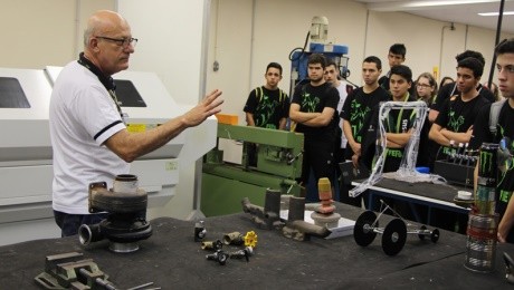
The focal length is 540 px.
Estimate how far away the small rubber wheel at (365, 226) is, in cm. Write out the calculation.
Opposite edges: (368, 210), (363, 247)
True span ≈ 12.1 cm
Apparent span = sqrt((368 - 363)^2 + (247 - 210)^2) = 37 px
Depth = focal length * true span / apparent span = 540 * 12.1 / 37 = 176.6 cm
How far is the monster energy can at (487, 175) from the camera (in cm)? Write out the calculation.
Opposite edges: (489, 143), (484, 215)
True span ≈ 21.1 cm
Apparent span = sqrt((489 - 484)^2 + (215 - 143)^2) = 72 px
Depth = focal length * true span / apparent span = 540 * 21.1 / 72 = 158.2 cm
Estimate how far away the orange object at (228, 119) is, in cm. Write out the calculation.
Opposite edges: (216, 117), (238, 120)
True span ≈ 18.1 cm
Apparent span = sqrt((238 - 216)^2 + (120 - 117)^2) = 22 px
Depth = focal length * true span / apparent span = 540 * 18.1 / 22 = 444.3 cm
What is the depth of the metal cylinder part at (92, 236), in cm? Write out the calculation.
Opposite edges: (78, 235), (102, 235)
True span ≈ 7.0 cm
Apparent span = 102 - 78 = 24 px
Depth = focal length * true span / apparent span = 540 * 7.0 / 24 = 157.5 cm
